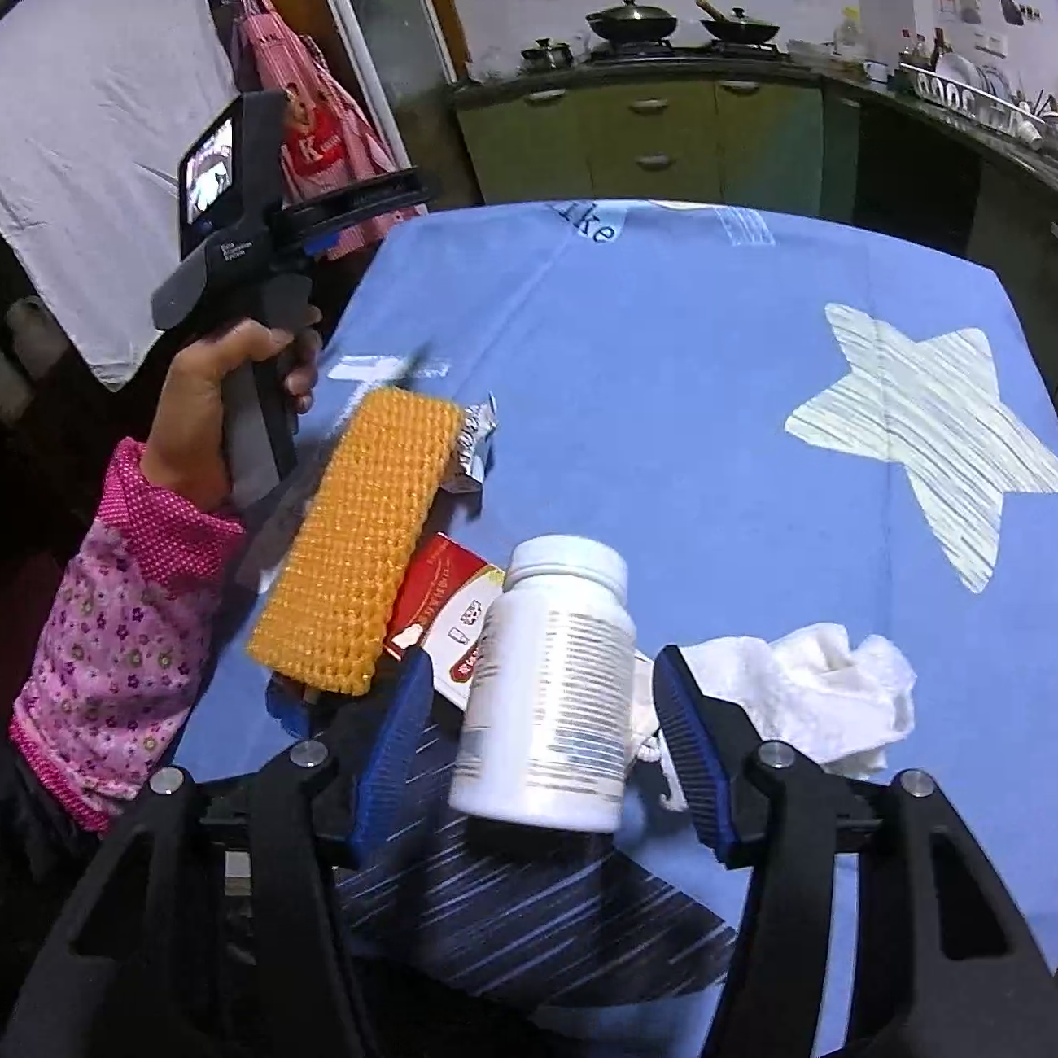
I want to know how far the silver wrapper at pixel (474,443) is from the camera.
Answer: Its depth is about 0.246 meters.
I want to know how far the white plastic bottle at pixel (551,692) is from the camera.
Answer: Its depth is about 0.126 meters.
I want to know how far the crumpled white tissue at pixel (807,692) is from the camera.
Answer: Its depth is about 0.138 meters.
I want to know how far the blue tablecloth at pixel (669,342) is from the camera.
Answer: Its depth is about 0.303 meters.
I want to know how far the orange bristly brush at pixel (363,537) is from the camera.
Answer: Its depth is about 0.199 meters.
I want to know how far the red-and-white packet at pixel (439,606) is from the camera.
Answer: Its depth is about 0.192 meters.
